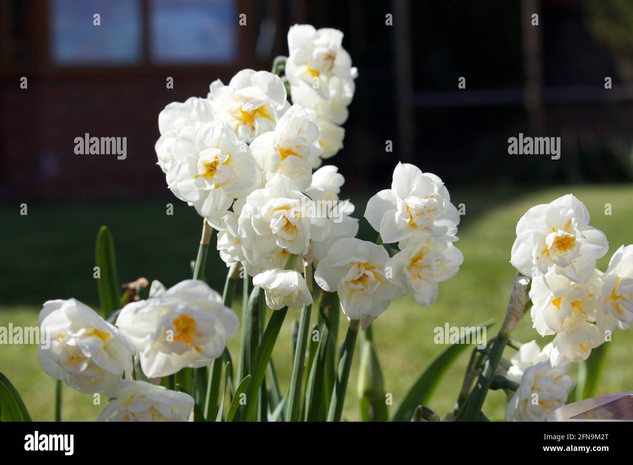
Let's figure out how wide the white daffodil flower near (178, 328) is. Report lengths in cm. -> 3.5 cm
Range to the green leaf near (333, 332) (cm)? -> 48.6 cm
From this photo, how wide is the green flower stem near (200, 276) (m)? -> 0.005 m
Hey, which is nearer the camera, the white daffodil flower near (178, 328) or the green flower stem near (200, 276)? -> the white daffodil flower
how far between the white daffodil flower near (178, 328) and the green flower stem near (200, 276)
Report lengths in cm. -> 11.6 cm
